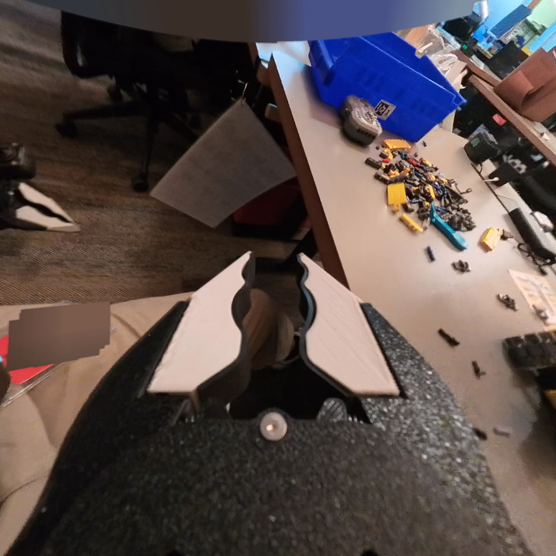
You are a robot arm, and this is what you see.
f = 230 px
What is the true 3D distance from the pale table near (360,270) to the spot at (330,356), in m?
0.217 m

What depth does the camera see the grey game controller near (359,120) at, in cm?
39.7 cm

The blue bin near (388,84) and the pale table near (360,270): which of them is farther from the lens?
the blue bin

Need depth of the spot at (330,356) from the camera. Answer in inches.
2.9 in

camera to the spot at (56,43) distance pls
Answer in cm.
127.7 cm

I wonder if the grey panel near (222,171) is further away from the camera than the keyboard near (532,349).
yes

